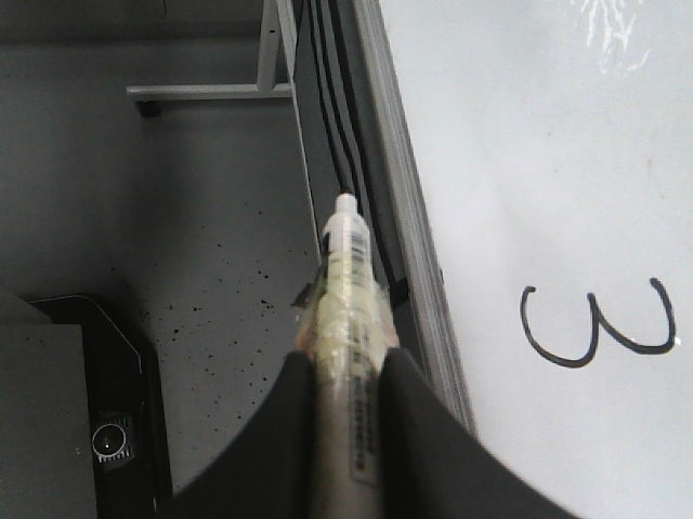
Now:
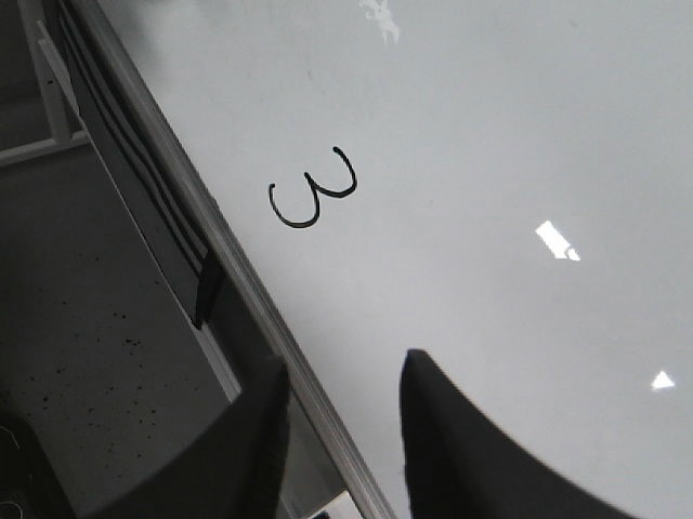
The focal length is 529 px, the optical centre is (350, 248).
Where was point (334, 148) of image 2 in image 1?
[652, 280]
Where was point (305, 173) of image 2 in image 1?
[590, 295]
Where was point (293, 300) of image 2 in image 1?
[509, 449]
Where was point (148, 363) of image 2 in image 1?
[274, 330]
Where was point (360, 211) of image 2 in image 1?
[664, 386]
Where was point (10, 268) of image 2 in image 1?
[183, 197]
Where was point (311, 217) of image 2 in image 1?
[577, 357]
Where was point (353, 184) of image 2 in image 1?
[667, 343]
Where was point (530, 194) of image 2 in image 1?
out of view
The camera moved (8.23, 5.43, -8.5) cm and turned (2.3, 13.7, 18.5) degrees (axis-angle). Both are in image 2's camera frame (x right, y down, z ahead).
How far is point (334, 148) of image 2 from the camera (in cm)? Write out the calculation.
Same point in image 1: (652, 280)
Lens distortion: small
Without the rotation = (652, 280) rotated by (-2.3, -13.7, -18.5) degrees = (502, 228)
Disparity in x = 502 - 334 = 168 px
Pixels from centre = 502 - 350 = 152 px
Depth = (focal length * move right - pixels from centre * move ahead) / disparity = (529 * 8.23 - 152 * (-8.5)) / 168 = (4353.67 - (-1292)) / 168 = 5645.67 / 168 = 33.6 cm
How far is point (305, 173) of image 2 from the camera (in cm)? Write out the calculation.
Same point in image 1: (590, 295)
Lens distortion: small
Without the rotation = (590, 295) rotated by (-2.3, -13.7, -18.5) degrees = (458, 258)
Disparity in x = 458 - 305 = 153 px
Pixels from centre = 458 - 350 = 108 px
Depth = (focal length * move right - pixels from centre * move ahead) / disparity = (529 * 8.23 - 108 * (-8.5)) / 153 = (4353.67 - (-918)) / 153 = 5271.67 / 153 = 34.5 cm
